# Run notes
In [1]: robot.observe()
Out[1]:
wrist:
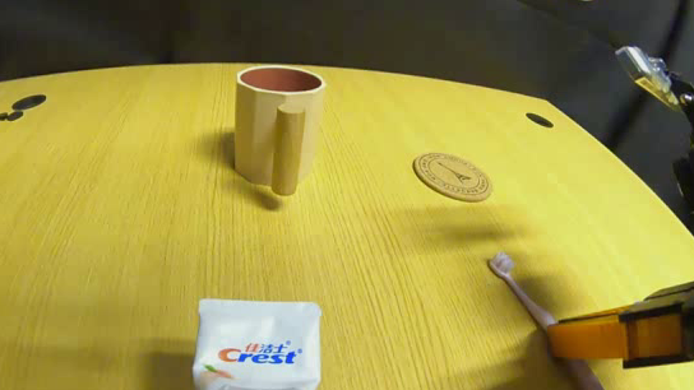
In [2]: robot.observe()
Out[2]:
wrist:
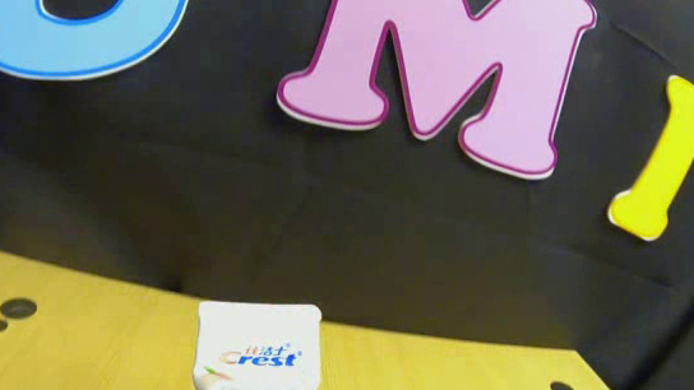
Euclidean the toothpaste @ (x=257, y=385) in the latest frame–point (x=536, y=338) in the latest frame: 659 mm.
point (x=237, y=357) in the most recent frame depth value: 124 mm.
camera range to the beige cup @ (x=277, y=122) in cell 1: 304 mm.
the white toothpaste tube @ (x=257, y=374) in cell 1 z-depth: 124 mm.
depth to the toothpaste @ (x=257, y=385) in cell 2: 116 mm.
